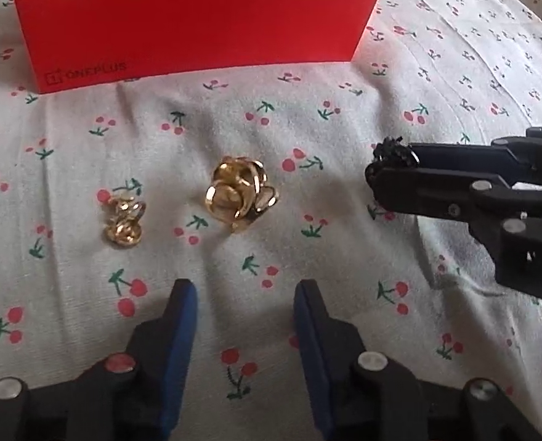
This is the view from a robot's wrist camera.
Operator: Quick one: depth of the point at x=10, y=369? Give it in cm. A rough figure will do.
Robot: 10 cm
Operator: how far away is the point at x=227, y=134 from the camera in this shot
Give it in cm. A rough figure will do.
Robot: 16 cm
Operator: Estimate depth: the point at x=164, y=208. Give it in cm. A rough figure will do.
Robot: 14 cm
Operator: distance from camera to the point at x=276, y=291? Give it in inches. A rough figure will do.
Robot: 5 in
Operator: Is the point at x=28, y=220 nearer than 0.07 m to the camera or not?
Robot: no
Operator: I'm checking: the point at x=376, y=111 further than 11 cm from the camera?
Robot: yes
